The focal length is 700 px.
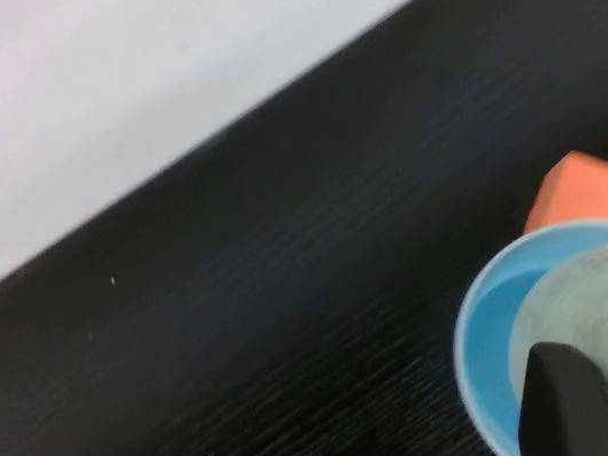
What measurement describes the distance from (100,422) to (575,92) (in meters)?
0.263

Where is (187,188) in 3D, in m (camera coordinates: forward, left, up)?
(0.336, 0.056, 0.019)

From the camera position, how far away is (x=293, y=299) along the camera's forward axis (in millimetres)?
317

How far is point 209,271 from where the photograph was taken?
325 millimetres

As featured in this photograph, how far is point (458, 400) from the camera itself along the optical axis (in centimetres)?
9.1

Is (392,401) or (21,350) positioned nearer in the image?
(392,401)

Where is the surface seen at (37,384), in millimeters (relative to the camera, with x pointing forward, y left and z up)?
(323, 120, -71)

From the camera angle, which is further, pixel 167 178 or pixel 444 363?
pixel 167 178

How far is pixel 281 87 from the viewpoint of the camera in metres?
0.343

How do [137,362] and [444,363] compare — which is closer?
[444,363]

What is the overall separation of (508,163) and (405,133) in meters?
0.050

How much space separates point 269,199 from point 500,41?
13.5 centimetres

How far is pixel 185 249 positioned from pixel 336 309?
76mm

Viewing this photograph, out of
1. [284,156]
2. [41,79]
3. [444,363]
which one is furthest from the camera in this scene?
[284,156]

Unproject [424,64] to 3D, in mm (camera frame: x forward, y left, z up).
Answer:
(337, -58, 79)

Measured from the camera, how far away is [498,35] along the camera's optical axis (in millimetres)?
336

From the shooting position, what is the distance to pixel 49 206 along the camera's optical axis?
0.329m

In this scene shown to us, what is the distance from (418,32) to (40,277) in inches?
8.50

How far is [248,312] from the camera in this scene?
1.045 ft

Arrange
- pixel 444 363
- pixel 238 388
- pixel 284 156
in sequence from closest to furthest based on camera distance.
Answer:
1. pixel 444 363
2. pixel 238 388
3. pixel 284 156

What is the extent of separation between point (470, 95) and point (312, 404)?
16.1 cm

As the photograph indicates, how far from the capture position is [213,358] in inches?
12.43

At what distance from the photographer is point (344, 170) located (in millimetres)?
329
